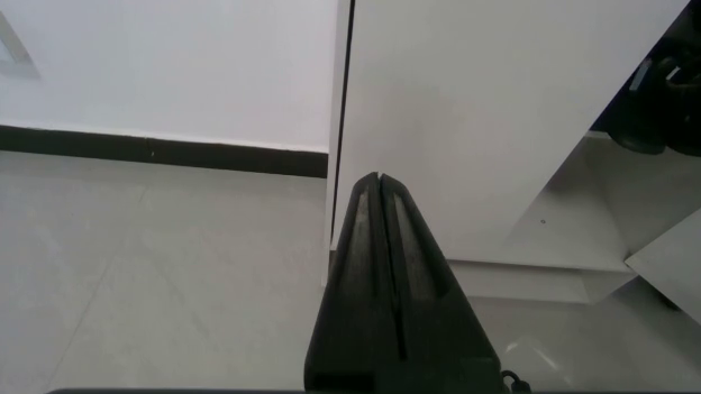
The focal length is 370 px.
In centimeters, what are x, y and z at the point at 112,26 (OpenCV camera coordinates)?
(-27.0, -19.4, 41.4)

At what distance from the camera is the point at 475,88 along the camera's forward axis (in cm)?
23.8

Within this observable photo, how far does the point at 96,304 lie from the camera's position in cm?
43.1

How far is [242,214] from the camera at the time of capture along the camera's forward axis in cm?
52.1

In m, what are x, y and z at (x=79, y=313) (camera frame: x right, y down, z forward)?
(-0.318, 0.137, 0.423)

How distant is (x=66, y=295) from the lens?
1.427ft

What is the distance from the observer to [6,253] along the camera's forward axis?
45.9cm

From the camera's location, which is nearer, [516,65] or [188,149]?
[516,65]

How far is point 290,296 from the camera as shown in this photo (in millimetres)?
461

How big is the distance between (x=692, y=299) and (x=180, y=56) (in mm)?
613

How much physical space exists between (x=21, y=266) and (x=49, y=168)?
0.161m

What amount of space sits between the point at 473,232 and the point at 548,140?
0.400 feet

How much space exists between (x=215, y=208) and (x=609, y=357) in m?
0.558

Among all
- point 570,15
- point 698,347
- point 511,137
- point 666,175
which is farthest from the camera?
point 698,347

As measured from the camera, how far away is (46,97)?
0.483 meters

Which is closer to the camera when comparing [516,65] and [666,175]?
[516,65]

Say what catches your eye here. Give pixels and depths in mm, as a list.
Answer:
- tiled floor (138, 275): 457 mm

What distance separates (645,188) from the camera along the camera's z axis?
0.400 meters
